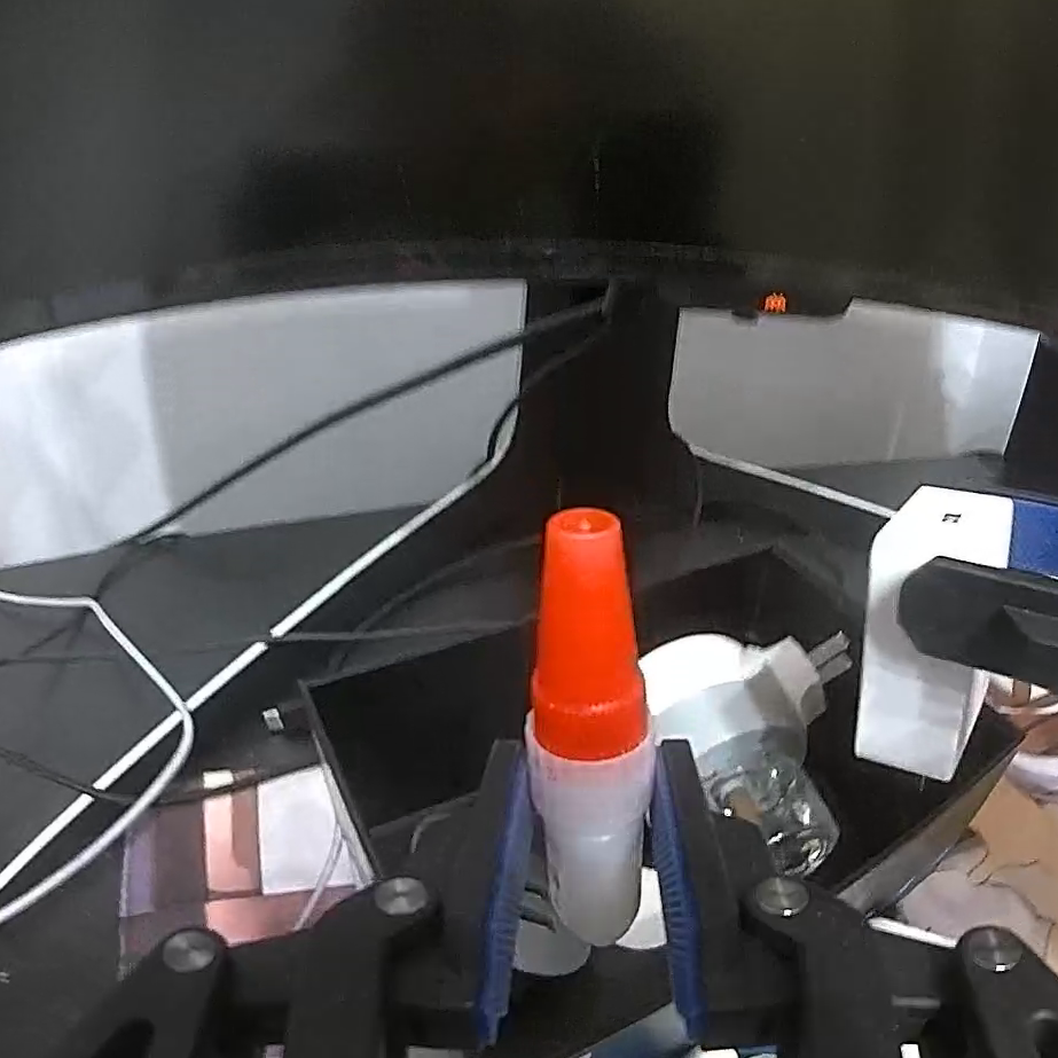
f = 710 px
In this photo, which way should my eyes move to go from the large dark monitor at x=128, y=62 to the red-capped glue bottle at x=587, y=725, right or left?
Right

If this photo were rotated 90 degrees clockwise, would the large dark monitor at x=128, y=62 be above or below the red-capped glue bottle at x=587, y=725?
Above

